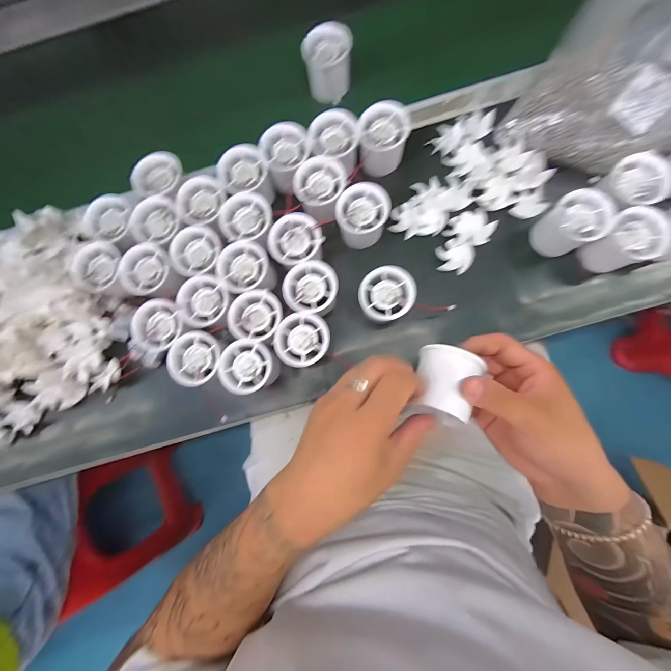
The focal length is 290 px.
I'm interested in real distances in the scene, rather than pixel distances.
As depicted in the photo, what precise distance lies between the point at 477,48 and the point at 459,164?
43.0 centimetres

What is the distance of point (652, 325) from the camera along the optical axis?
947 mm

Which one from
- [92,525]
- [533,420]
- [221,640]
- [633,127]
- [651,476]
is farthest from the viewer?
[651,476]

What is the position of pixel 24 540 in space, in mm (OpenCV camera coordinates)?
(-565, 373, 530)

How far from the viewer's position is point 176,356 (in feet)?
1.058

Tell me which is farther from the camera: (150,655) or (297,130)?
(297,130)

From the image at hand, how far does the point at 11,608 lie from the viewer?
1.619ft

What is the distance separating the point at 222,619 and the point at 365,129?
502 mm

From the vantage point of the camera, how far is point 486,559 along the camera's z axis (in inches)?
10.72

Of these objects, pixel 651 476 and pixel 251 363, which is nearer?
pixel 251 363

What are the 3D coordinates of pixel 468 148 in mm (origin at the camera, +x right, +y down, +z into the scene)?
(161, -226, 352)

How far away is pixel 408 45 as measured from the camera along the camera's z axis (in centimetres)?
60.3

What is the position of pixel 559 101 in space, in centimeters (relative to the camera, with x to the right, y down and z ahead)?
(25.2, -26.3, 32.7)

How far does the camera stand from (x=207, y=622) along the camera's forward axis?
24.2cm

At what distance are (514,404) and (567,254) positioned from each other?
24.9 centimetres

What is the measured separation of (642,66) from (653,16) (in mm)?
36

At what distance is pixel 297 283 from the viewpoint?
327 mm

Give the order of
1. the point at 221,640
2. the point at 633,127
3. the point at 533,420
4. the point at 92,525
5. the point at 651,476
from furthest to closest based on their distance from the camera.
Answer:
the point at 651,476 → the point at 92,525 → the point at 633,127 → the point at 221,640 → the point at 533,420

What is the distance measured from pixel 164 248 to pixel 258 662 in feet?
1.286

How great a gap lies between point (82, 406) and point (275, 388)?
0.246 m

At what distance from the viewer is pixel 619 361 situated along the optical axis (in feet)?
3.520

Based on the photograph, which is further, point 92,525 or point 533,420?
point 92,525

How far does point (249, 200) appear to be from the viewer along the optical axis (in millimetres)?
337
